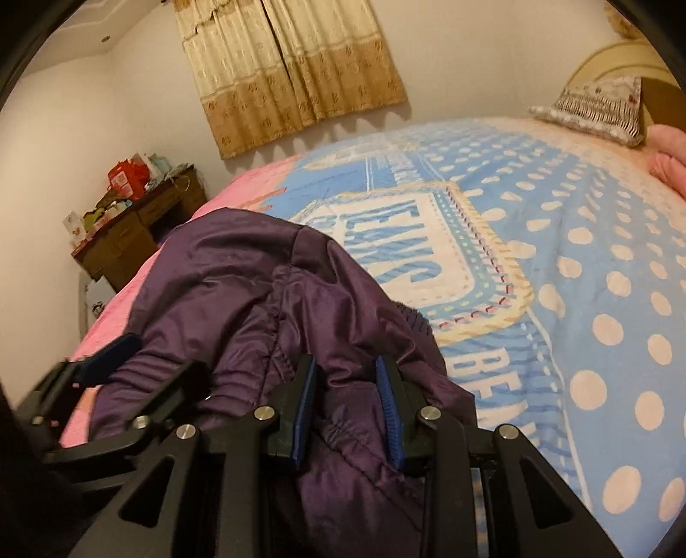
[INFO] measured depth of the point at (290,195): 53 cm
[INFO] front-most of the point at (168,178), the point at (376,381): the point at (376,381)
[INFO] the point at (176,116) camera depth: 147 cm
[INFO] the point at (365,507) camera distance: 7 cm
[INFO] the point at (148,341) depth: 14 cm
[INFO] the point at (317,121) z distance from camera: 155 cm
